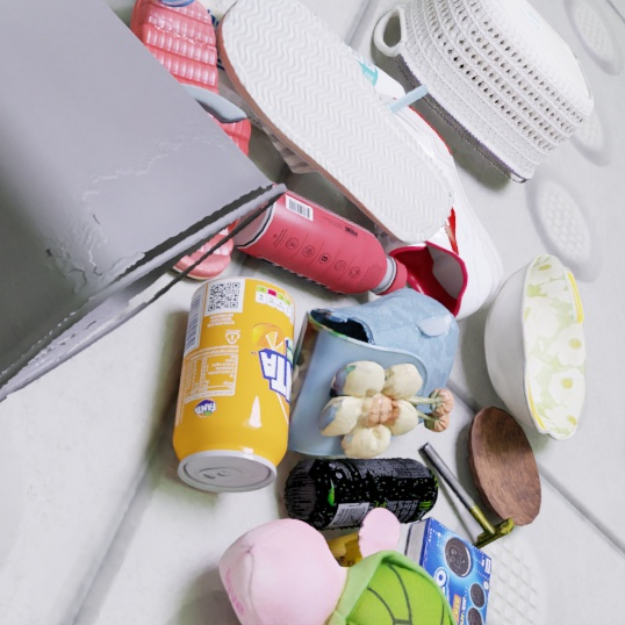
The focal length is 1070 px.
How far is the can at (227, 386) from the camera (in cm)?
77.0
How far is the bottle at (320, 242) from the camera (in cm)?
92.4
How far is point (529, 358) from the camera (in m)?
1.053
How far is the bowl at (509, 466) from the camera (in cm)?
101.0
